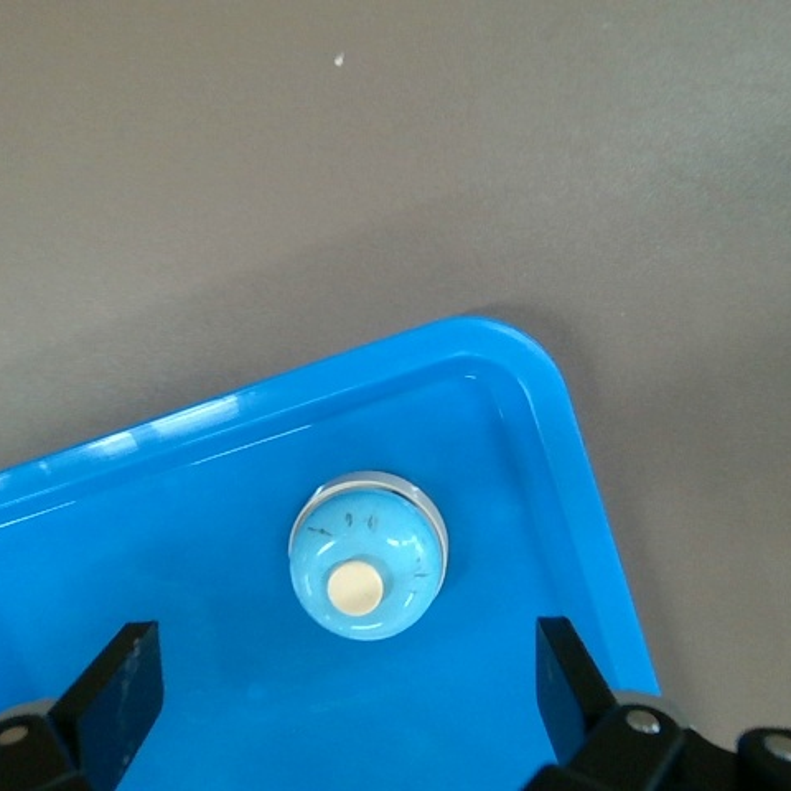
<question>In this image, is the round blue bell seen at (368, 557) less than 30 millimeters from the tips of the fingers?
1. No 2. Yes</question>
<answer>1</answer>
